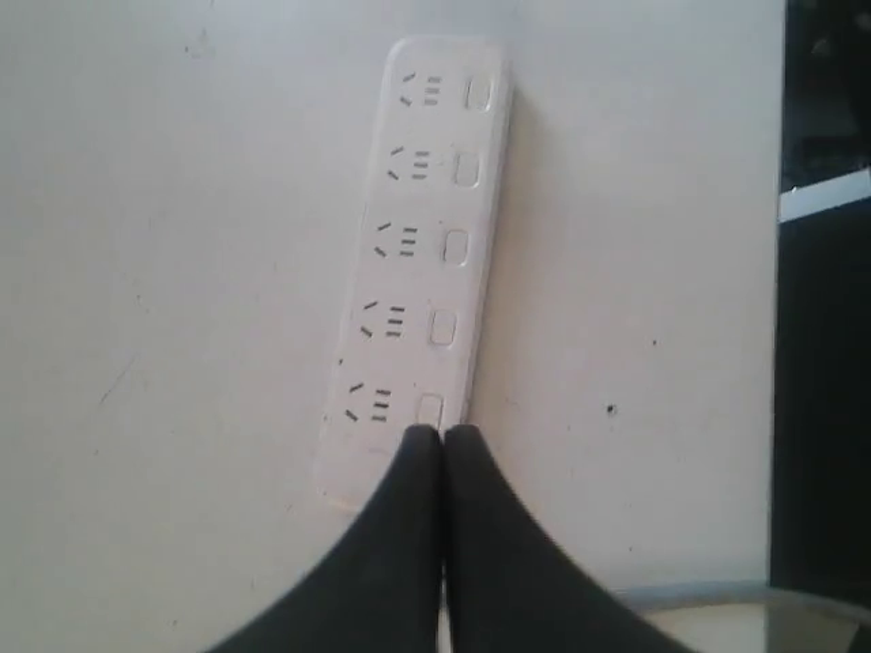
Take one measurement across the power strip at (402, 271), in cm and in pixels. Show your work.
Real size ≈ 7.0 cm
Edges: (356, 263), (485, 286)
Apparent size = √((485 - 356)² + (286 - 263)²) = 131 px
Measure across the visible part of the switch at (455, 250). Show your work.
Real size ≈ 1.8 cm
Edges: (455, 230), (455, 264)
Apparent size = 264 - 230 = 34 px
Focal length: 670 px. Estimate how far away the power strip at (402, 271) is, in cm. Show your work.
Depth = focal length × real size / apparent size = 670 × 7.0 / 131 = 35.8 cm
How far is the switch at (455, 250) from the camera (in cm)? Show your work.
Depth = focal length × real size / apparent size = 670 × 1.8 / 34 = 35.5 cm
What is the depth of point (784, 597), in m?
0.31
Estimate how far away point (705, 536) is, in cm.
31.5
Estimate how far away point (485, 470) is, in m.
0.10
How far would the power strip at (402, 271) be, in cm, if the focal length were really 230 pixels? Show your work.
Depth = focal length × real size / apparent size = 230 × 7.0 / 131 = 12.3 cm
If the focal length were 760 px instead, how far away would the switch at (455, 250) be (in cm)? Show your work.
Depth = focal length × real size / apparent size = 760 × 1.8 / 34 = 40.2 cm
